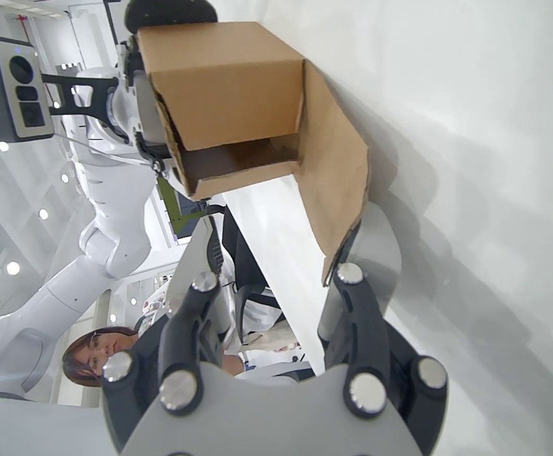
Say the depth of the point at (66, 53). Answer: 466.3 cm
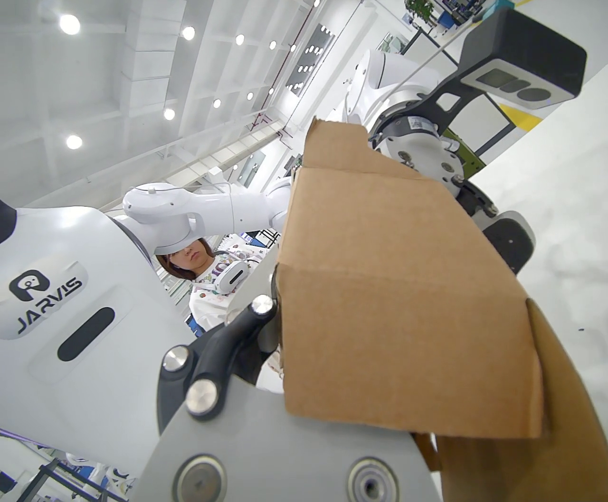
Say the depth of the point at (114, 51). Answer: 336.9 cm
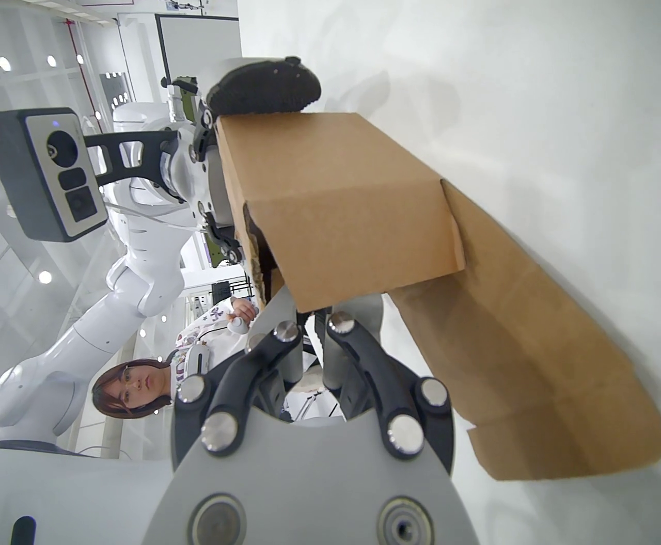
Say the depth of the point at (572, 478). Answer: 6.9 cm
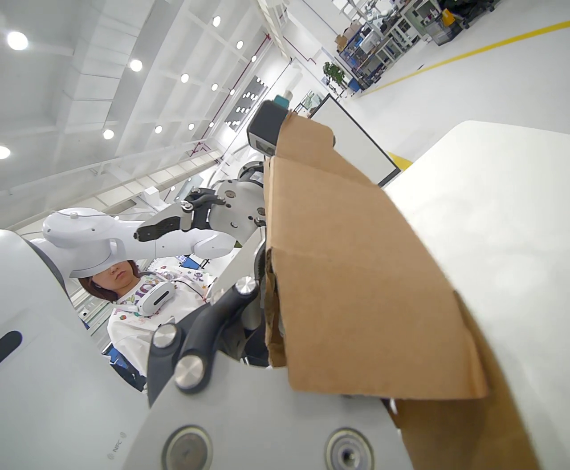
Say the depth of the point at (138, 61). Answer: 393.3 cm
